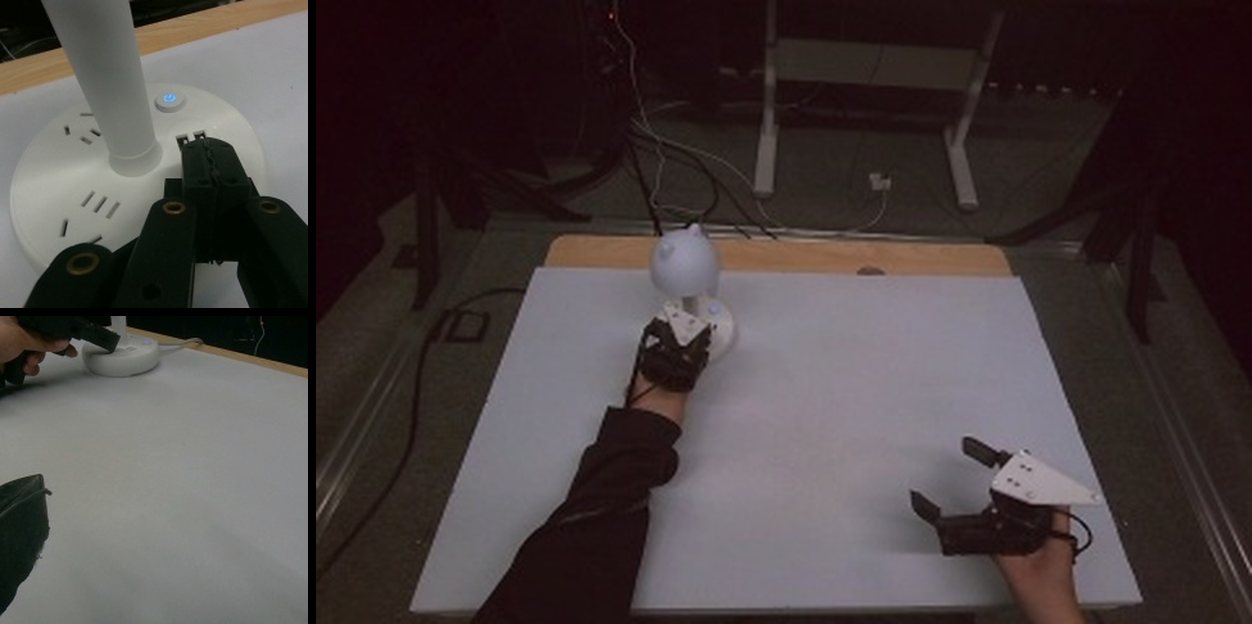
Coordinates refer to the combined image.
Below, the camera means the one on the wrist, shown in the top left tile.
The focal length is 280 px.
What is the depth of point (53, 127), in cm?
14.6
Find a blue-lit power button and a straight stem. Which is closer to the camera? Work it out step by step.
Blue-lit power button: pixel (168, 100), depth ~ 14.8 cm
Straight stem: pixel (104, 76), depth ~ 8.6 cm
Compare the depths: 8.6 < 14.8
Closer to the camera: straight stem
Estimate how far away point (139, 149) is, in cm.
11.4
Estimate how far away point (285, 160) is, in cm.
15.7
